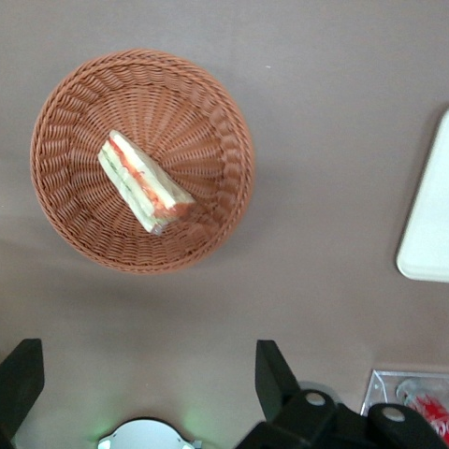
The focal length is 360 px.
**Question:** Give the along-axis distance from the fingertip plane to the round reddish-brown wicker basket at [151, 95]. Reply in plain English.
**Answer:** Along the gripper's pointing direction, the round reddish-brown wicker basket at [151, 95] lies ahead of the fingertips by 35.3 centimeters.

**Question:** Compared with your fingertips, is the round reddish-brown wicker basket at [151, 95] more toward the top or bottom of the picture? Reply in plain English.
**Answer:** The round reddish-brown wicker basket at [151, 95] is closer to the top edge than the fingertips.

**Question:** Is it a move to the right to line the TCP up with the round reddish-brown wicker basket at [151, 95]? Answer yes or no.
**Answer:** no

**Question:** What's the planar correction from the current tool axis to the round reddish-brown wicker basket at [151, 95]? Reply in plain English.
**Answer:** To line the gripper up with the round reddish-brown wicker basket at [151, 95] in its own frame, it should move 2.4 centimeters left and 17.4 centimeters up.

